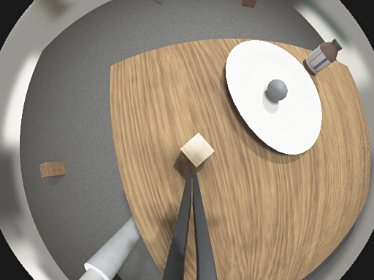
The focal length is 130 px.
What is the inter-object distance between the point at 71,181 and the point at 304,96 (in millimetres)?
2063

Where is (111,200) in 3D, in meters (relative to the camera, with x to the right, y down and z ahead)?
(-0.788, 0.636, 1.078)

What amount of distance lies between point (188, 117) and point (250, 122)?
0.320ft

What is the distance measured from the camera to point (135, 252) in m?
1.00

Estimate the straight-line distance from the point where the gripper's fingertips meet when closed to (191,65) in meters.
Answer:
0.20

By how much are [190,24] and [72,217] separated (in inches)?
124.10

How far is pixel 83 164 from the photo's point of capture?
1.12 m

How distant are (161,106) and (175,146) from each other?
70mm

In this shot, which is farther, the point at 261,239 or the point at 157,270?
the point at 157,270

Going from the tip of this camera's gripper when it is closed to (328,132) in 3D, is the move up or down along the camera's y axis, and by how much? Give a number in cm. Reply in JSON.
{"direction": "up", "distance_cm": 6.5}

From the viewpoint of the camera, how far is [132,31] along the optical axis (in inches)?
51.65

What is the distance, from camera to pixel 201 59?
0.699ft

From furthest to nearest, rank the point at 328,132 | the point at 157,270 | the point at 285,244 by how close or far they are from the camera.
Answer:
the point at 157,270
the point at 328,132
the point at 285,244

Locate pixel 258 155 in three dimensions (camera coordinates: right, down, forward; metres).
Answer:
(0.119, 0.026, 0.192)

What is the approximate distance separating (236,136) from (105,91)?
1.54 meters

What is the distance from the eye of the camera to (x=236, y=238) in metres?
0.18

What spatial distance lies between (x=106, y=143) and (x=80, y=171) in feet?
1.75

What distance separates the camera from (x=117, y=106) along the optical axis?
207 mm

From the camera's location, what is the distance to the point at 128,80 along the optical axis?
0.21 meters

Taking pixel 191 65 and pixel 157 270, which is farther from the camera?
pixel 157 270

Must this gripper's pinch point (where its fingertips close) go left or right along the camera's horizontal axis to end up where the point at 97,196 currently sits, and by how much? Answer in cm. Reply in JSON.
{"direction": "left", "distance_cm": 99.1}

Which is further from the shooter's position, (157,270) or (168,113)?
(157,270)

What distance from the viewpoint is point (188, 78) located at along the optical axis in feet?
0.69

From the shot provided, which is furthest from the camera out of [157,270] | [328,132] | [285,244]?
[157,270]

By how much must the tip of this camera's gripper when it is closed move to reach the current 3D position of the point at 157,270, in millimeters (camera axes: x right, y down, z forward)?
(-370, 1574, 837)

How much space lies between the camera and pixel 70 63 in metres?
1.31

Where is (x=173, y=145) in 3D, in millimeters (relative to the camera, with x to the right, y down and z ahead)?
(-21, 8, 197)
